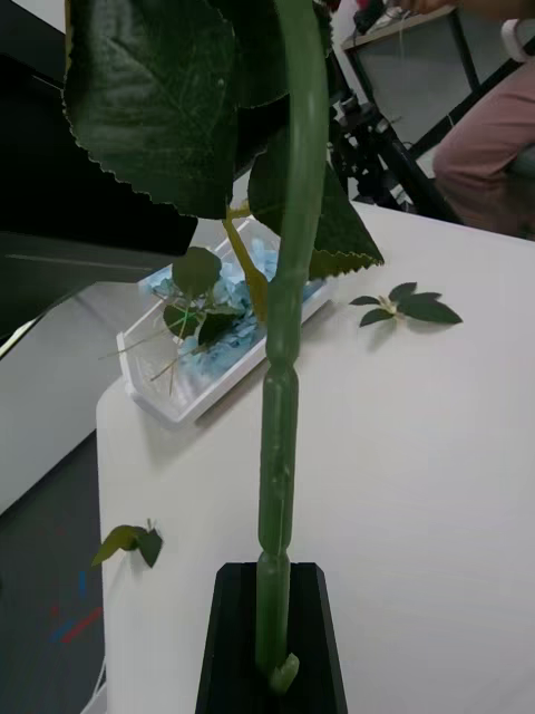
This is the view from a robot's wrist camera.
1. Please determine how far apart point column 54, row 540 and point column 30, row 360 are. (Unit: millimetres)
About 935 mm, straight-line.
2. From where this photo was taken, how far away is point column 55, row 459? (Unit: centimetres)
Looks like 265.3 cm.
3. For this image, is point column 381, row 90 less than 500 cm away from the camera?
yes
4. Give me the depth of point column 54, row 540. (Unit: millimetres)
2226 mm or so.
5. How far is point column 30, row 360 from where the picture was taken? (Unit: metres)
Maybe 2.293 m.
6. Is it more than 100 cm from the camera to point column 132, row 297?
yes
